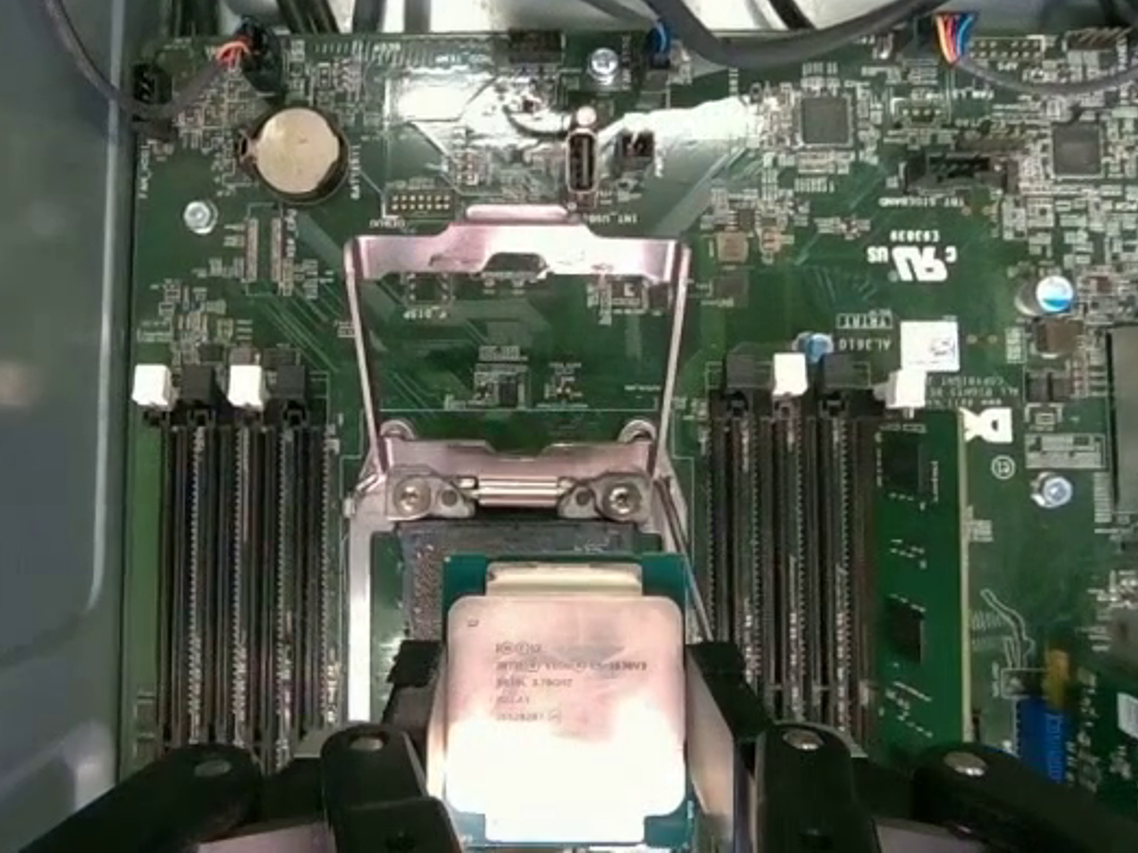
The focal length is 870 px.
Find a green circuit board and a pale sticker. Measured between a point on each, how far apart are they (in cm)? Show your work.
Green circuit board: pixel (871, 201), depth ≈ 19.9 cm
Pale sticker: pixel (928, 340), depth ≈ 19.6 cm
Gap across the image ≈ 3.4 cm
Depth gap = 19.9 - 19.6 = 0.3 cm
Total distance = sqrt(gap across the image^2 + depth gap^2) = sqrt(3.4^2 + 0.3^2) = 3.4 cm
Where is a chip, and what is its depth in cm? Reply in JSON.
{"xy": [827, 125], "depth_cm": 20.0}
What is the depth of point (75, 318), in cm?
18.3
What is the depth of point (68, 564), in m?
0.179
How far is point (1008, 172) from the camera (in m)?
0.196
